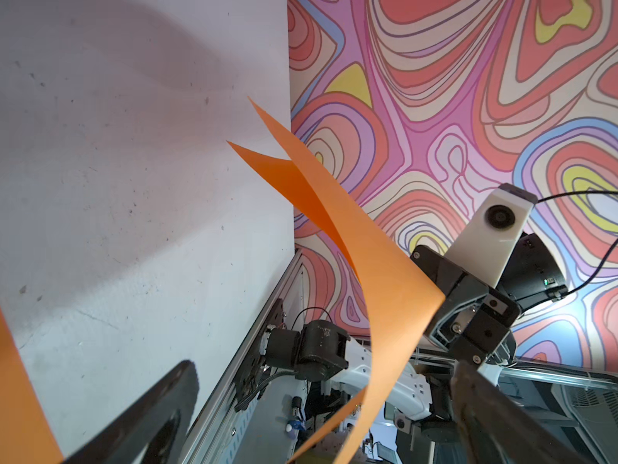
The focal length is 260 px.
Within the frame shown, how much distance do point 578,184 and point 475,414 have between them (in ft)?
2.40

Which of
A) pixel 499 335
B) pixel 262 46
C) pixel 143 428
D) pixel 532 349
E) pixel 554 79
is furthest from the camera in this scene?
pixel 532 349

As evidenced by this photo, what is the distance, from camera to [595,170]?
0.53 meters

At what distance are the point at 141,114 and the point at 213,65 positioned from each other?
125mm

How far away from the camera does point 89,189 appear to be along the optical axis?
0.579 ft

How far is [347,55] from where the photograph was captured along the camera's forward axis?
0.58 m

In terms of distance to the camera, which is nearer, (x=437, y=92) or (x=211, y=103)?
(x=211, y=103)

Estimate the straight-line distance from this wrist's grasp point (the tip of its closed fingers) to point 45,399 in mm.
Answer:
178

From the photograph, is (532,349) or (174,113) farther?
(532,349)

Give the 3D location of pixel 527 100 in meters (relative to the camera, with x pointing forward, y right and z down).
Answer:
(0.522, 0.459, -0.259)

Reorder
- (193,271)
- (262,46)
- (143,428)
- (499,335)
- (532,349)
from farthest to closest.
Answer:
(532,349) → (262,46) → (193,271) → (499,335) → (143,428)

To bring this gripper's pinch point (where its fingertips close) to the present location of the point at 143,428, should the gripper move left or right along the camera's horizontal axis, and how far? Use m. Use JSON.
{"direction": "left", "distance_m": 0.048}

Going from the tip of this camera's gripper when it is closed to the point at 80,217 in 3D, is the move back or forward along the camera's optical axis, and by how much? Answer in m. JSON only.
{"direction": "forward", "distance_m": 0.077}

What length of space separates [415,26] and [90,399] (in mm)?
722

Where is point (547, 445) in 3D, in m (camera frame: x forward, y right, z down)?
(0.058, 0.056, 0.047)

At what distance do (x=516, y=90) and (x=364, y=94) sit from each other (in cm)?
31.4

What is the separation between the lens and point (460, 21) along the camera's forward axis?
0.51 metres

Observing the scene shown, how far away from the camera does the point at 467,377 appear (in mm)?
83

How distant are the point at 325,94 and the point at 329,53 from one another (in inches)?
3.10

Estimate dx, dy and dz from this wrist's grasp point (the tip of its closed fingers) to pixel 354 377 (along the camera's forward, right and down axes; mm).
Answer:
(355, 76, 187)

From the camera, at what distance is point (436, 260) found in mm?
251

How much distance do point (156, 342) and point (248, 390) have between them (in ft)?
0.74

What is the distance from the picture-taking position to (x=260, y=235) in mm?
458

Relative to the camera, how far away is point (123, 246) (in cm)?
20.2

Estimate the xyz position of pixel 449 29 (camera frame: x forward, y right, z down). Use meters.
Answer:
(0.518, 0.290, -0.391)

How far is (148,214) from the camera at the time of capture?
0.22 meters

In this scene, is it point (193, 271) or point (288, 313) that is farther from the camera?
point (288, 313)
